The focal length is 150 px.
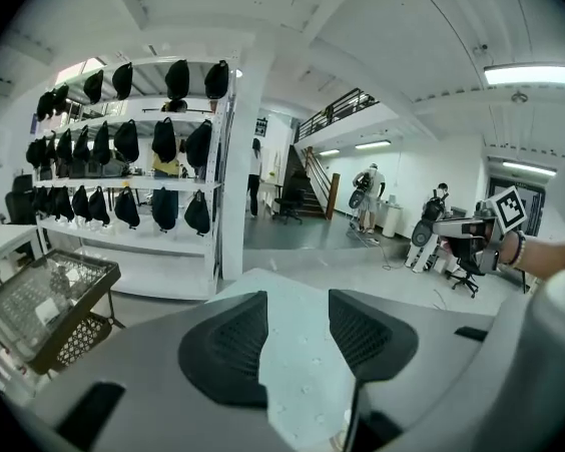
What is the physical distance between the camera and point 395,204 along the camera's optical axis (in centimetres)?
309.0

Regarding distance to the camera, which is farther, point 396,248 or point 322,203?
point 322,203

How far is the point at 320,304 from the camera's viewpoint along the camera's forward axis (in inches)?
21.88

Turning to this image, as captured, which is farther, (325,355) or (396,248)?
(396,248)

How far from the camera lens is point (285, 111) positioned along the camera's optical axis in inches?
240.20

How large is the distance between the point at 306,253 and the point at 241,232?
887mm

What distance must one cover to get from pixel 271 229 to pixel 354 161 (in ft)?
13.289

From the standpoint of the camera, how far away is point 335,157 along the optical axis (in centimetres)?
558.6

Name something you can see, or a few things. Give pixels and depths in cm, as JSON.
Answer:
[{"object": "tablecloth", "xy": [297, 336], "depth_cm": 41.3}]

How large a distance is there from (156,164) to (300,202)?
249.3 cm

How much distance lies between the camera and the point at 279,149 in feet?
11.339

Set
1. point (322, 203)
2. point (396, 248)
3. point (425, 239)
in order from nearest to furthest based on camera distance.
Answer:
1. point (425, 239)
2. point (396, 248)
3. point (322, 203)

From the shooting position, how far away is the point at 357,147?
384.7cm

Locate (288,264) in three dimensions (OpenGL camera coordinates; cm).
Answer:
(6.9, -49.5, -193.2)

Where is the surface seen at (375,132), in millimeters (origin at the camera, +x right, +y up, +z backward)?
(2275, 2321, -2979)

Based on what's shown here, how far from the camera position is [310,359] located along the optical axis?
340 mm

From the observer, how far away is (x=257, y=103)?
1185mm

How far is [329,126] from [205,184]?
4647 mm
